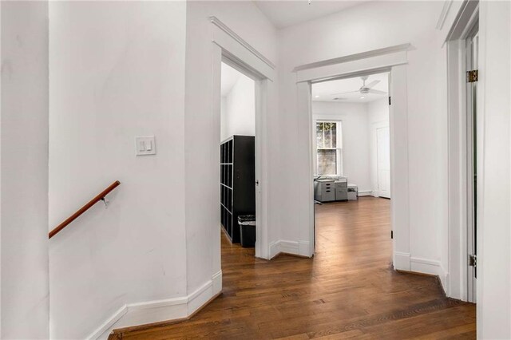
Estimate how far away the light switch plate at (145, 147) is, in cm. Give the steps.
Opposite edges: (135, 145), (155, 145)
True size ≈ 13.8 cm
Apparent size = 155 − 135 = 20 px
Focal length ≈ 260 px
Distance = focal length × true size / apparent size = 260 × 13.8 / 20 = 179.4 cm
